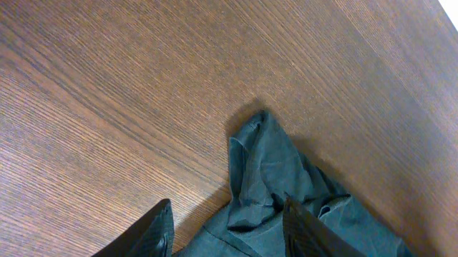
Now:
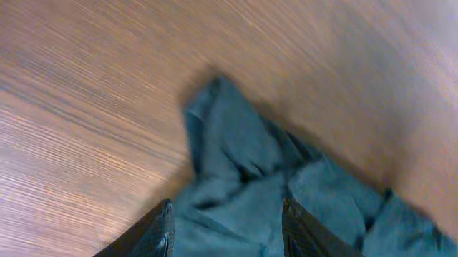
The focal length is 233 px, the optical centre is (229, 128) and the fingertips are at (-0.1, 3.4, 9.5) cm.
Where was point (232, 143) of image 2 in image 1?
[270, 172]
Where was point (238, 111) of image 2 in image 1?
[278, 142]
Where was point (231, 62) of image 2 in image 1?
[275, 99]
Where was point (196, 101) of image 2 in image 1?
[241, 130]
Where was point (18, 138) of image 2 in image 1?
[86, 148]
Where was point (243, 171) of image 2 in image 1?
[275, 199]
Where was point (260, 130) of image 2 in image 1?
[296, 163]
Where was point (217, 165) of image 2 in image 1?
[256, 191]
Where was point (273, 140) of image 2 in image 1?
[306, 173]
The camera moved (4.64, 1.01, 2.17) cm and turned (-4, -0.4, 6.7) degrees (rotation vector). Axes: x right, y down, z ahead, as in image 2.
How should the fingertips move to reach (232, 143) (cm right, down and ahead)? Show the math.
Match in image 1: (270, 172)
Lens distortion: small
Without the rotation = (270, 172) rotated by (4, 0.4, -6.7) degrees = (275, 150)
Shift in x = 275 - 232 = 43 px
Pixels from centre = 275 - 229 = 46 px
Depth = (focal length * move right - pixels from centre * move ahead) / shift = (233 * 4.64 - 46 * 2.17) / 43 = (1081.12 - 99.82) / 43 = 981.3 / 43 = 22.8 cm
Right of the camera = (x - centre x) * depth / focal length = (232 - 229) * 22.8 / 233 = 0.3 cm
Down from the camera = (y - centre y) * depth / focal length = (143 - 128) * 22.8 / 233 = 1.5 cm
Offset = (right, down, depth) - fingertips = (0.3, 1.5, 22.8) - (-0.1, 3.4, 9.5) = (0.4, -1.9, 13.3) cm
Would the fingertips close on that exact spot? no
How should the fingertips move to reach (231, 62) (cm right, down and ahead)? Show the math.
Match in image 1: (275, 99)
Lens distortion: small
Without the rotation = (275, 99) rotated by (4, 0.4, -6.7) degrees = (273, 77)
Shift in x = 273 - 231 = 42 px
Pixels from centre = 273 - 229 = 44 px
Depth = (focal length * move right - pixels from centre * move ahead) / shift = (233 * 4.64 - 44 * 2.17) / 42 = (1081.12 - 95.48) / 42 = 985.64 / 42 = 23.5 cm
Right of the camera = (x - centre x) * depth / focal length = (231 - 229) * 23.5 / 233 = 0.2 cm
Down from the camera = (y - centre y) * depth / focal length = (62 - 128) * 23.5 / 233 = -6.7 cm
Offset = (right, down, depth) - fingertips = (0.2, -6.7, 23.5) - (-0.1, 3.4, 9.5) = (0.3, -10.1, 14.0) cm
Would the fingertips close on that exact spot? no
